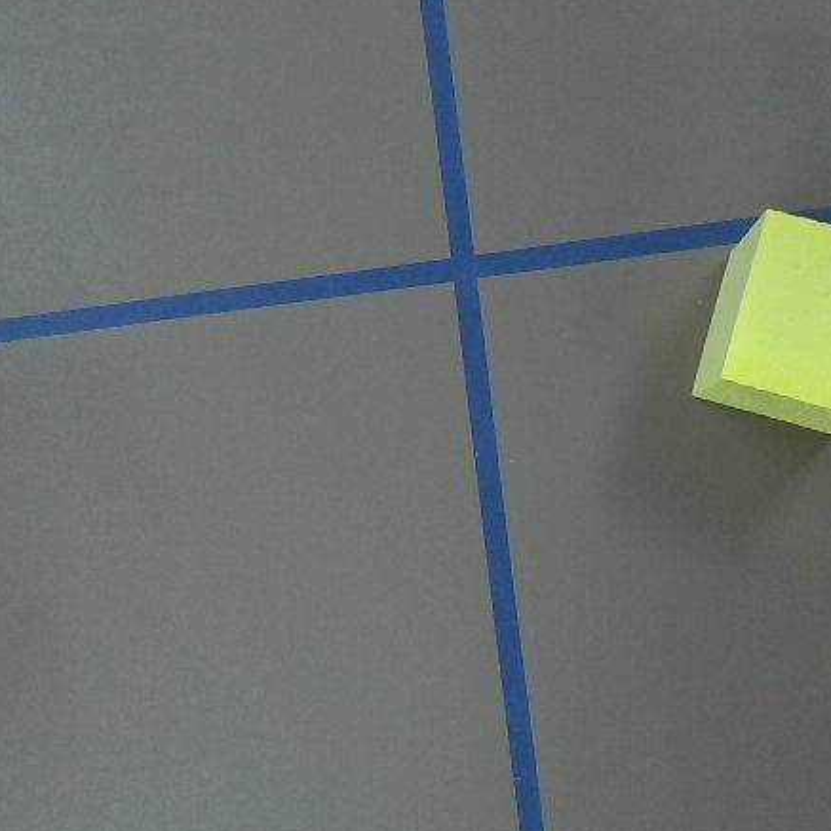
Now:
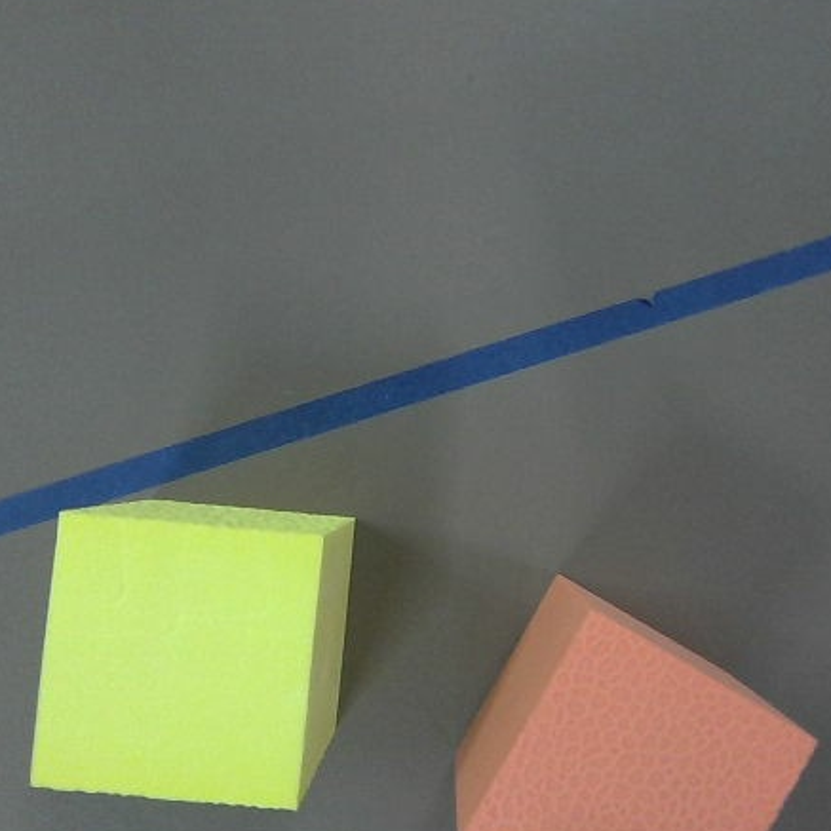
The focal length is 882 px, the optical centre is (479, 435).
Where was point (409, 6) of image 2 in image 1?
out of view
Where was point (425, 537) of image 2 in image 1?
hidden
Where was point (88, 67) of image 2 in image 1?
out of view
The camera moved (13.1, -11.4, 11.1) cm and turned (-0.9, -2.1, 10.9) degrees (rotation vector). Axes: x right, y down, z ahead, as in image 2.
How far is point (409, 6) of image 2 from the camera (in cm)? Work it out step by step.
In image 1: out of view, so can't triangulate
Depth by eye ≈ 26.3 cm
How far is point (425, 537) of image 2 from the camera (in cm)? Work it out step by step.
In image 1: hidden, so can't triangulate
Depth by eye ≈ 26.1 cm
